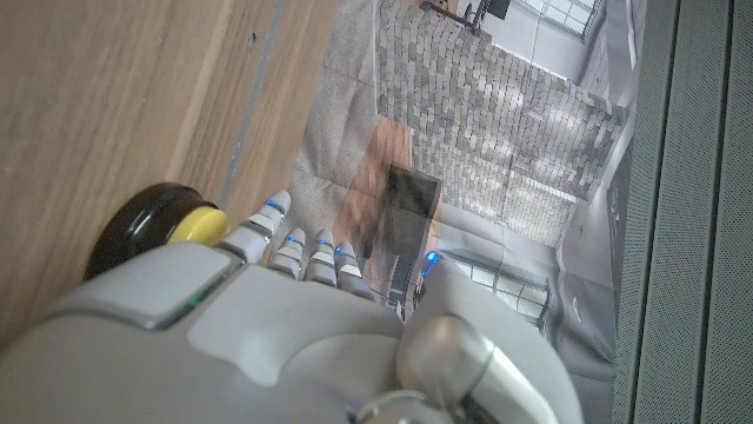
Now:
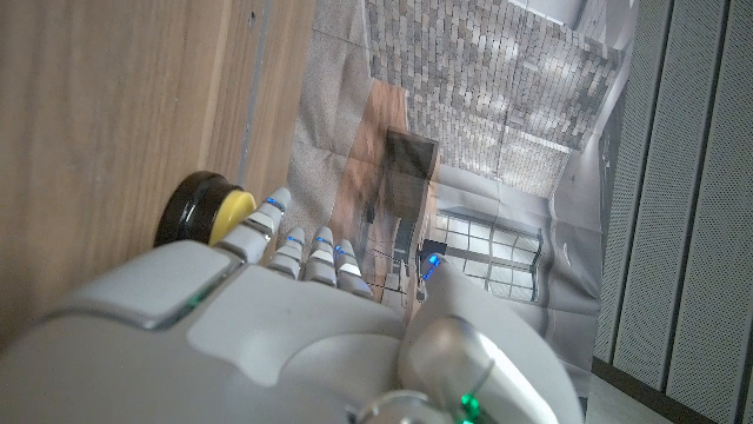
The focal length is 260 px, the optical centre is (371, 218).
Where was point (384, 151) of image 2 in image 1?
[385, 185]
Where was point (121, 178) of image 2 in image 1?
[47, 174]
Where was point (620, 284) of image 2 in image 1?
[635, 347]
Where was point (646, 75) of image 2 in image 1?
[650, 135]
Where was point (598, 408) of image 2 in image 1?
out of view
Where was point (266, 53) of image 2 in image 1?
[268, 77]
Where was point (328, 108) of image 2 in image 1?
[333, 140]
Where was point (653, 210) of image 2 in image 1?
[666, 269]
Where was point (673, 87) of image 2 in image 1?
[678, 148]
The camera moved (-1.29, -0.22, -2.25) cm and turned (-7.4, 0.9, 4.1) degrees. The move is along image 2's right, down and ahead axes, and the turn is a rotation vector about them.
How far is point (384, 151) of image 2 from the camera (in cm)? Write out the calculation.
Same point in image 1: (385, 185)
Lens distortion: small
Without the rotation = (385, 185) rotated by (7.4, -0.9, -4.1) degrees = (378, 149)
Shift in x = 378 − 384 = -6 px, too small to triangulate
Estimated depth ≈ 56.9 cm
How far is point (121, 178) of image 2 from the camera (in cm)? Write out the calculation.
Same point in image 1: (47, 174)
Lens distortion: small
Without the rotation = (47, 174) rotated by (7.4, -0.9, -4.1) degrees = (24, 162)
Shift in x = 24 − 121 = -97 px
Pixels from centre = 24 − 371 = -347 px
Depth = (focal length × move right − pixels from centre × move ahead) / shift = (260 × (-1.29) − (-347) × (-2.25)) / (-97) = (-335.4 − 780.75) / (-97) = -1116.15 / (-97) = 11.5 cm
